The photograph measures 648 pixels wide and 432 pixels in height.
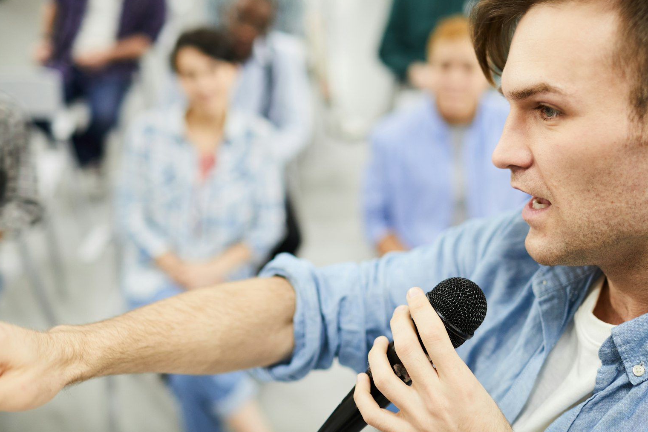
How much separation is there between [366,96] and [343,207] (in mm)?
1499

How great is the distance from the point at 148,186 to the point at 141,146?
5.4 inches

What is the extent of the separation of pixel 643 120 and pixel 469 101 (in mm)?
1435

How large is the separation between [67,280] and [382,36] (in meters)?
2.02

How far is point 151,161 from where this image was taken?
2.06 m

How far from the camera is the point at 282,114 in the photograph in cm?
276

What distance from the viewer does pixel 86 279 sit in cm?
276

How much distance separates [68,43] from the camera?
10.5ft

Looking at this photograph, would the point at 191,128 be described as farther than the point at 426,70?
No

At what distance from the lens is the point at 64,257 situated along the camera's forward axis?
2889 millimetres

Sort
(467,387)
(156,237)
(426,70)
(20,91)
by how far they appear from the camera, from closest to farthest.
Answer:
(467,387) < (156,237) < (20,91) < (426,70)

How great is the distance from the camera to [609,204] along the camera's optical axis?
0.72m

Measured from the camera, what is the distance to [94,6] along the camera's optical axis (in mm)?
3286

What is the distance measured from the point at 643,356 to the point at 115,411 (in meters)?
1.69

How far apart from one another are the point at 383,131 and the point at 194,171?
66 cm

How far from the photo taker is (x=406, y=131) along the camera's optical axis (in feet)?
6.93

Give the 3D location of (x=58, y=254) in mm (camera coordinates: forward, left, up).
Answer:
(2622, 1130, -164)

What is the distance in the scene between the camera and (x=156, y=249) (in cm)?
201

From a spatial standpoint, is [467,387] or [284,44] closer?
[467,387]

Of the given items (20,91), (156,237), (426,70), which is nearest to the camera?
(156,237)

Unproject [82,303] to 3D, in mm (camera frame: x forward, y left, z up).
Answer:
(2605, 1018, -367)

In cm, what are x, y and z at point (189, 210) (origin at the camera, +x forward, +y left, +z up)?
(208, 45, 2)

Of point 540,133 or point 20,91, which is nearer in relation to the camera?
point 540,133
